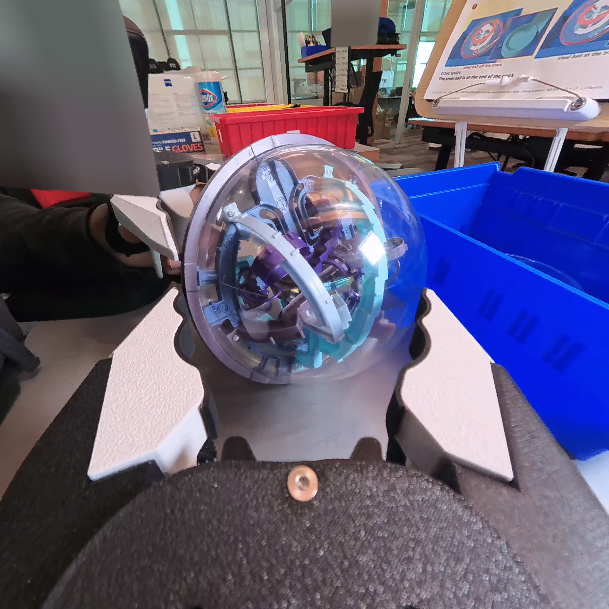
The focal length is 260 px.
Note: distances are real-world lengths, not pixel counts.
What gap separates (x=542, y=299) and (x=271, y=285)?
15.2 centimetres

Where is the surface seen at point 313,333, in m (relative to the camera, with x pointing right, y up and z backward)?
(0.005, -0.014, -0.124)

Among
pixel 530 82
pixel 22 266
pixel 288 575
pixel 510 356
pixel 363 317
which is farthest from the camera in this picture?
pixel 530 82

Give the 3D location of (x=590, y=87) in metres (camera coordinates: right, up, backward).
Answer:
(0.311, 0.236, -0.278)

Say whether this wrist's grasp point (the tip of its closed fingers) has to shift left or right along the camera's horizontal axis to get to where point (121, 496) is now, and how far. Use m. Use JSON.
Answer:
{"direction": "left", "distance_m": 0.036}

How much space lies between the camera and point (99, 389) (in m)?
0.072

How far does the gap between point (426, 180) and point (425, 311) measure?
275mm

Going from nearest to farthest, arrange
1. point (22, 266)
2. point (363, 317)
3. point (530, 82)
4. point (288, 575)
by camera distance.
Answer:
point (288, 575), point (363, 317), point (22, 266), point (530, 82)

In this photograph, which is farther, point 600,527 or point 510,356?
point 510,356

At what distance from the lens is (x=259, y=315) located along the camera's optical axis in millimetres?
131

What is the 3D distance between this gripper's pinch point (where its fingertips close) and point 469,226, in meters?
0.351

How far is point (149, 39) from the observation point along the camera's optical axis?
4.945 m

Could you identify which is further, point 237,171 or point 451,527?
point 237,171

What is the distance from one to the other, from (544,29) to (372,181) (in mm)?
410

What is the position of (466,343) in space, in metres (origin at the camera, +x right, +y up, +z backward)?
(0.057, -0.014, -0.089)

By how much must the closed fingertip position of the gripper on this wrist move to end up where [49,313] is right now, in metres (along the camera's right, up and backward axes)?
(-0.284, -0.025, -0.131)

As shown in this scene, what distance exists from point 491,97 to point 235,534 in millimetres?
529

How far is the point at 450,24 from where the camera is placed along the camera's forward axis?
40.1 centimetres

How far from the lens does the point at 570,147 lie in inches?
49.45

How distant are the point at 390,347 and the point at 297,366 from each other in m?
0.054

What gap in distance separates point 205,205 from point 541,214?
37.8 cm

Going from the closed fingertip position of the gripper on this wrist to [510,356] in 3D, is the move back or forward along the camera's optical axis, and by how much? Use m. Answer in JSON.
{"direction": "forward", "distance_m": 0.024}

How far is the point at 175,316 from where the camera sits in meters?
0.102

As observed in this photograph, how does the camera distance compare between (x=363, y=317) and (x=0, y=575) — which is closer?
(x=0, y=575)

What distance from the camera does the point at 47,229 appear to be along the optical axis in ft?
0.839

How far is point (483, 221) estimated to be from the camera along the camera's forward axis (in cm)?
36.7

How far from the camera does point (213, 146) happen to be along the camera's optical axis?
970 millimetres
